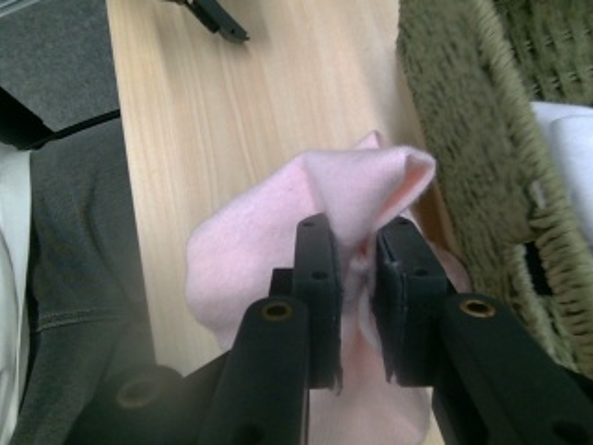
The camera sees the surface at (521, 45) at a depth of 23.4 cm.
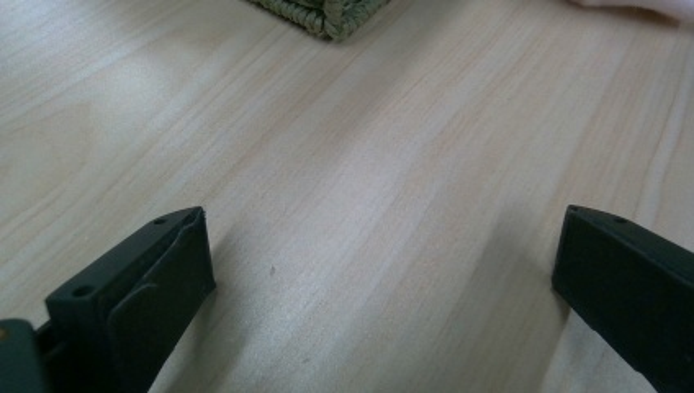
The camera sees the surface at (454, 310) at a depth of 9.6 cm.
